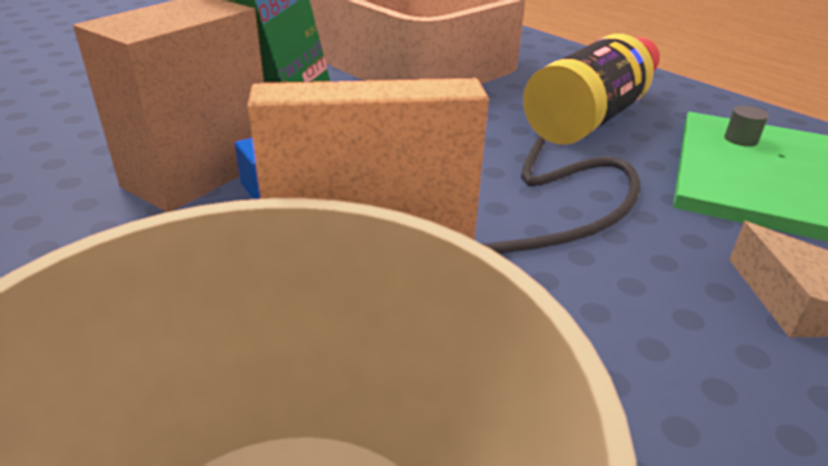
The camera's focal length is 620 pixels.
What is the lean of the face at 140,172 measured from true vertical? 0 degrees
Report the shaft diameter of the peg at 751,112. 2 cm
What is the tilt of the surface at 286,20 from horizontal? 90 degrees
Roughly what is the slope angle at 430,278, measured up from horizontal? 84 degrees
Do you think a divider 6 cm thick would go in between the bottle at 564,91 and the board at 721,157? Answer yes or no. No
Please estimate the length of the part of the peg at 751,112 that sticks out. 2 cm
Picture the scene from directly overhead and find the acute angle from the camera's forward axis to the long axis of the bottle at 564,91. 39 degrees
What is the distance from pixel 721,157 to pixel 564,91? 10 cm
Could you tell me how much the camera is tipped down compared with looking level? 35 degrees
